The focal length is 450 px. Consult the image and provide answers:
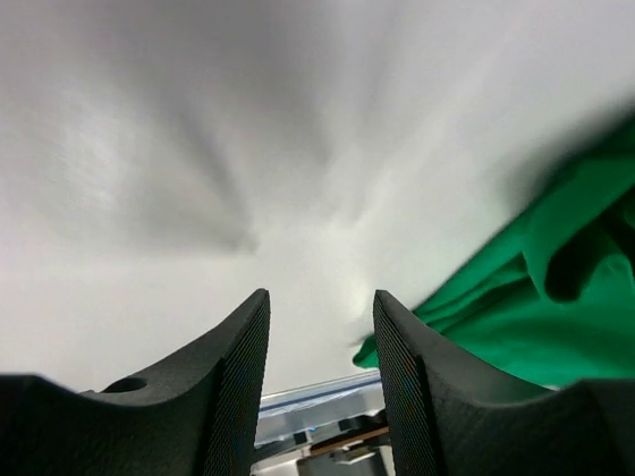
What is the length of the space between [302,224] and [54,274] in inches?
2.99

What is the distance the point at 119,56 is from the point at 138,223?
0.06 metres

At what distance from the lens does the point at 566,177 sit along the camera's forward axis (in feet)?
0.54

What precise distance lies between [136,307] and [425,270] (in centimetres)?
13.9

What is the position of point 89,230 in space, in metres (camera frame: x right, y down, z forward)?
(-0.060, -0.002, 0.118)

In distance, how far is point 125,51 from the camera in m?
0.08

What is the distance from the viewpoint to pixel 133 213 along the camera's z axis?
4.62 inches

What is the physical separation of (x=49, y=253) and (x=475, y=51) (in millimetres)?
121

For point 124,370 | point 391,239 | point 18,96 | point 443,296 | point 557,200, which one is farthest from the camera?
point 443,296

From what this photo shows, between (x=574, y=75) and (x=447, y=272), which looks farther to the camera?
(x=447, y=272)

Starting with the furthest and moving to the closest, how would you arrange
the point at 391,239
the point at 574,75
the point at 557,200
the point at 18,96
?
the point at 391,239 > the point at 557,200 > the point at 574,75 > the point at 18,96

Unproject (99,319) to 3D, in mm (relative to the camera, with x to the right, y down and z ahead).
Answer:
(-82, 31, 169)

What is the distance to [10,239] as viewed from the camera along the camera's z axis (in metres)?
0.11

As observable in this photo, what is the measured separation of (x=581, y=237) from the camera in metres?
0.16

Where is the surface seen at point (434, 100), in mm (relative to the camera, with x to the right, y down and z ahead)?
(30, -35, 112)

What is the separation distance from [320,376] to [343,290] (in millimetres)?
241

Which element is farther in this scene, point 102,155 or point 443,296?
point 443,296

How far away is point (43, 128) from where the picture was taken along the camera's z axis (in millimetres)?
86

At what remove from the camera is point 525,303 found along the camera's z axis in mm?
252

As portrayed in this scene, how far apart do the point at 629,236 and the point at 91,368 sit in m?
0.24

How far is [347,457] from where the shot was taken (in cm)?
305.6

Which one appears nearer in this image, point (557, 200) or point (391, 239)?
point (557, 200)

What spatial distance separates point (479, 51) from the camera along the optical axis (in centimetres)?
10.0
